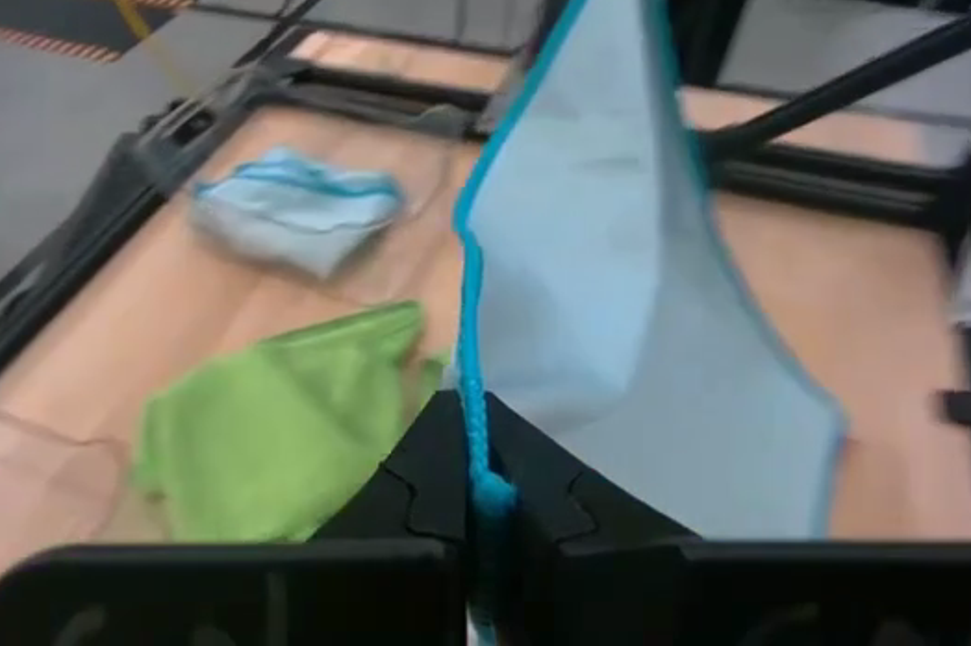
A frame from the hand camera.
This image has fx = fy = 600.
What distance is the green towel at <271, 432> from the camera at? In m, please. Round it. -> about 0.41 m
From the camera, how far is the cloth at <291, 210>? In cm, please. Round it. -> about 57 cm
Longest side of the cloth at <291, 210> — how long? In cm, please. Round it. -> about 18 cm
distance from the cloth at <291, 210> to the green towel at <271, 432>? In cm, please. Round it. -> about 24 cm
